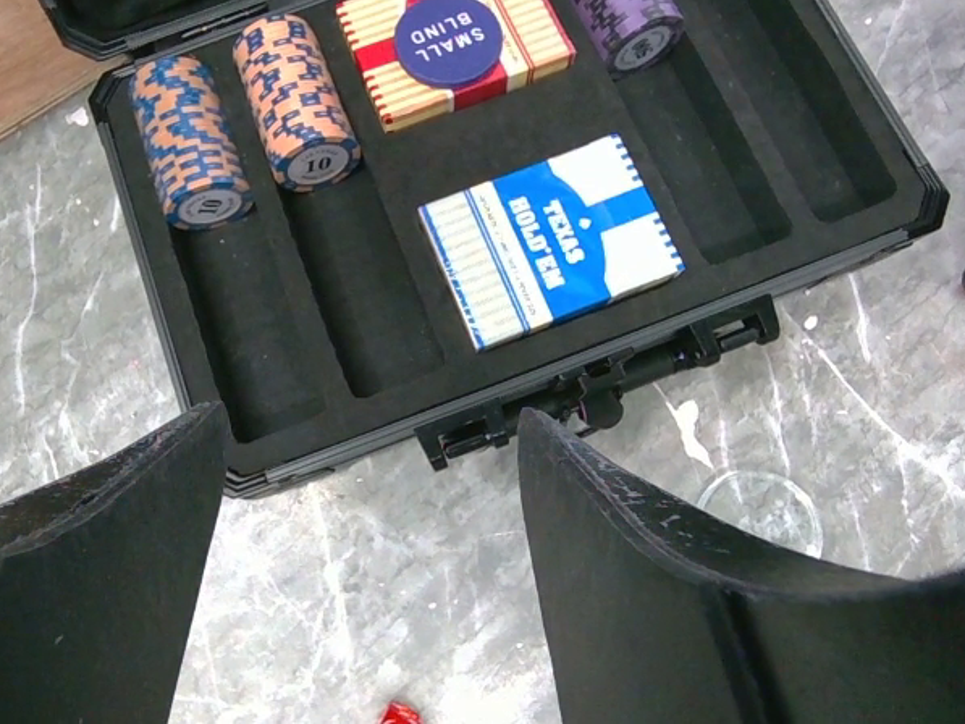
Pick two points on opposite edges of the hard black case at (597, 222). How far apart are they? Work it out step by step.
Physical size ≈ 34.7 cm
Endpoints: (128, 222), (939, 222)
Apparent size = 939 − 128 = 811 px
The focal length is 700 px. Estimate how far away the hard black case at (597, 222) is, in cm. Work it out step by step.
Depth = focal length × physical size ÷ apparent size = 700 × 34.7 ÷ 811 = 30.0 cm
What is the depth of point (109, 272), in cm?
36.3
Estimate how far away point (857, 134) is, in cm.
30.6
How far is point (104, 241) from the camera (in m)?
0.366
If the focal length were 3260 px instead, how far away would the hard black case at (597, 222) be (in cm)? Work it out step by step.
Depth = focal length × physical size ÷ apparent size = 3260 × 34.7 ÷ 811 = 139.5 cm
